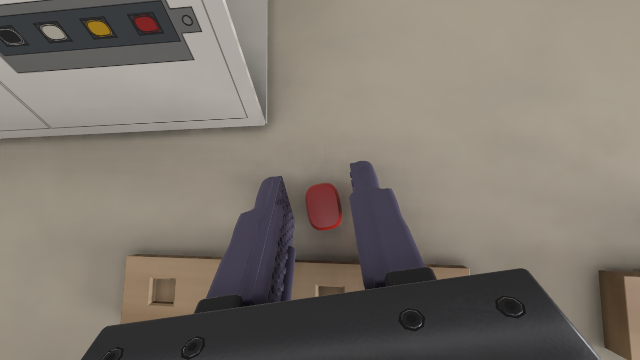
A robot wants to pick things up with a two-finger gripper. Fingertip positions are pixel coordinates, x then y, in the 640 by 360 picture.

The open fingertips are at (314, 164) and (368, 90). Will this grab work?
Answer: No

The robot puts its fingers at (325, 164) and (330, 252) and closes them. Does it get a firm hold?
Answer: Yes

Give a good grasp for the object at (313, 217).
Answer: [[292, 209], [360, 205]]

